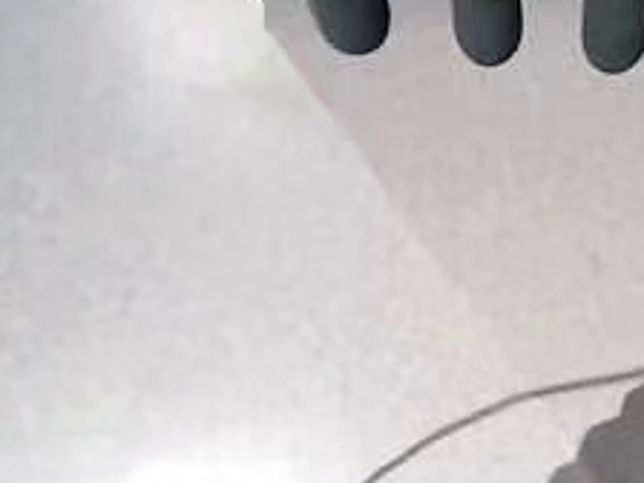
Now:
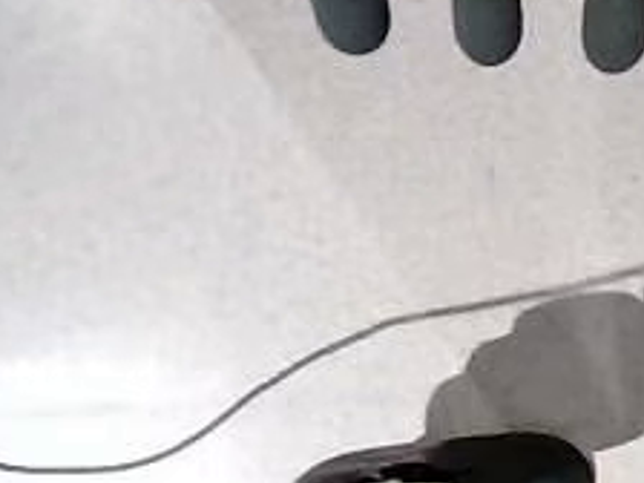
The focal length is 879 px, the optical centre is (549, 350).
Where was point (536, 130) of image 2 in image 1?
[639, 215]
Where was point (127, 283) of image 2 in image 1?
[259, 382]
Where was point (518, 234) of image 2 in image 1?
[626, 317]
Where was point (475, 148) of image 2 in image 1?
[581, 235]
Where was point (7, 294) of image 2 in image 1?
[150, 397]
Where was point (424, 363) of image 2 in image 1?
[538, 449]
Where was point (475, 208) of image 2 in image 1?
[583, 294]
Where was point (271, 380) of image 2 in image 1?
[394, 472]
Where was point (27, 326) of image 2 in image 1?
[168, 427]
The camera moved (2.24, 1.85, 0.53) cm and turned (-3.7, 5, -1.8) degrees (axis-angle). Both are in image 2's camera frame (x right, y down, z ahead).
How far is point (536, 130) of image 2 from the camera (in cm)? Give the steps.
Same point in image 1: (639, 215)
Lens distortion: small
Without the rotation = (639, 215) rotated by (3.7, -5, 1.8) degrees = (568, 159)
Disparity in x = 568 - 536 = 32 px
Pixels from centre = 568 - 549 = 19 px
Depth = (focal length * move right - pixels from centre * move ahead) / disparity = (879 * 2.24 - 19 * 0.53) / 32 = (1968.96 - 10.07) / 32 = 1958.89 / 32 = 61.2 cm
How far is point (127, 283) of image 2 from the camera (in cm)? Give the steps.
Same point in image 1: (259, 382)
Lens distortion: too large to triangulate
Depth by eye ≈ 54.3 cm
